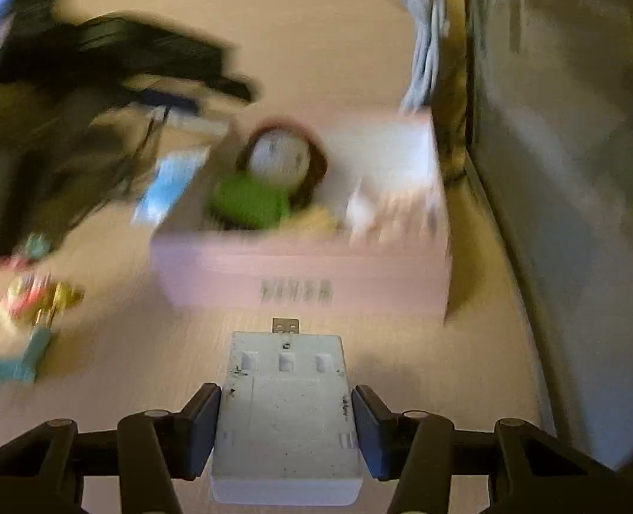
Check whether the knitted doll located at (271, 179) lies at a greater depth than the white USB charger block located at (287, 410). (Y/N) Y
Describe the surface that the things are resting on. They are resting on a light tan, wood-like surface.
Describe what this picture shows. A black gripper holds a white block with a USB plug in front of a pink box containing a doll and other small items, with more objects scattered to the left.
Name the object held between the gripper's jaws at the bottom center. A white block with a USB plug
Checking: how far is the pink box located at (301, 273) from my camera right now? (in cm) Leave out the unit. 28.9
Please tell me the depth of point (590, 81) as seen from the camera. (in cm) Leave out the unit. 17.1
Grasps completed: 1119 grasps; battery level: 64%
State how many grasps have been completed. 1119 grasps
